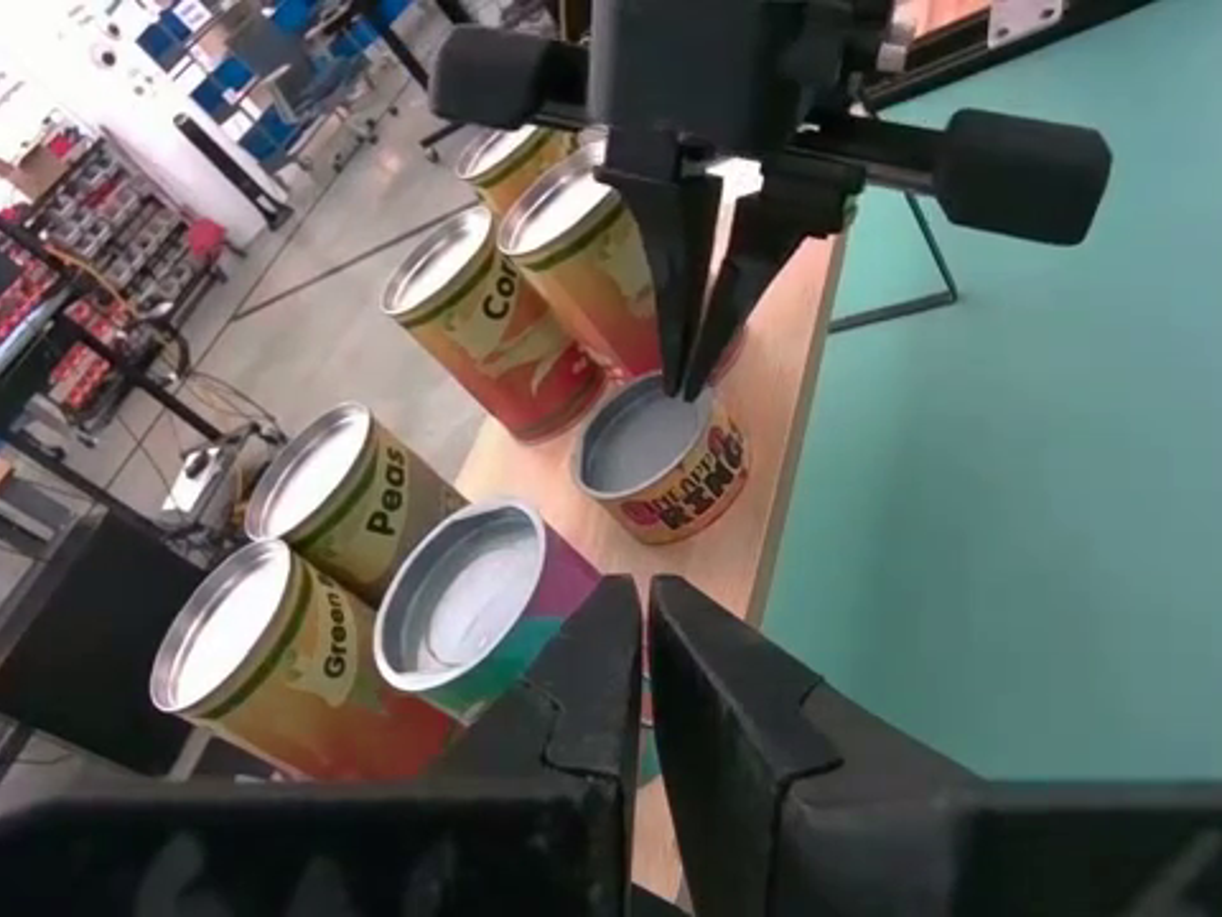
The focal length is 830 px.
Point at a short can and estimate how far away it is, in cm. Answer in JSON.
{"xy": [658, 459], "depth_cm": 31.1}
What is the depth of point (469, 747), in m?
0.062
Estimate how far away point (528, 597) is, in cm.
21.7
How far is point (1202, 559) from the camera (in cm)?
33.8
